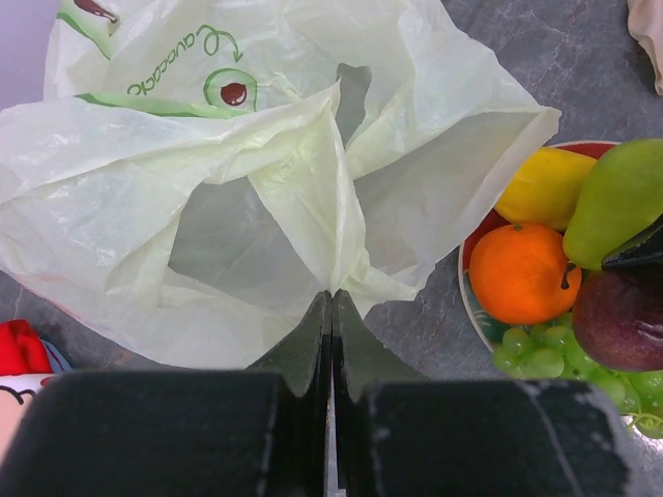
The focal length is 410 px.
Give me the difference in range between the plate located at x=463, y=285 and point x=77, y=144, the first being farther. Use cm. 15.4
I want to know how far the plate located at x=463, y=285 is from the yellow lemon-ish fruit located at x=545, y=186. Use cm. 9.6
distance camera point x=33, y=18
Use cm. 38.2
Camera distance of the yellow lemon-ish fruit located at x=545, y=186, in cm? 29.2
